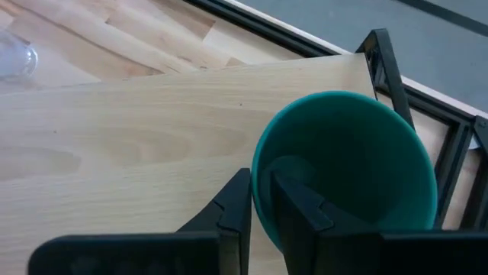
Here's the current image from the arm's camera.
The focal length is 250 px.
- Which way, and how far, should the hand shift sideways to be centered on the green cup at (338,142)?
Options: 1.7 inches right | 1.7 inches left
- 1.7 inches right
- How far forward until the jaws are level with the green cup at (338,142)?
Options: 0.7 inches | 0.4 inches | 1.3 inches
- 1.3 inches
